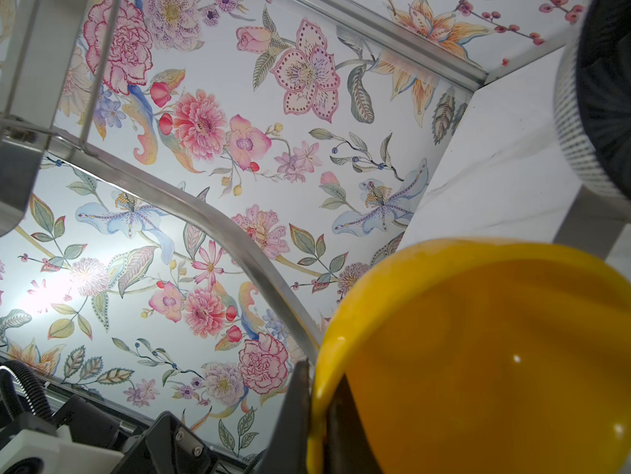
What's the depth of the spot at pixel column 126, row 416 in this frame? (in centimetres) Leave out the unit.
71.6

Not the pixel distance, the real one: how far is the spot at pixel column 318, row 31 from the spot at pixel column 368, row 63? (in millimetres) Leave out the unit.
114

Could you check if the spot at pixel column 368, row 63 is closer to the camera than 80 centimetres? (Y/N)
Y.

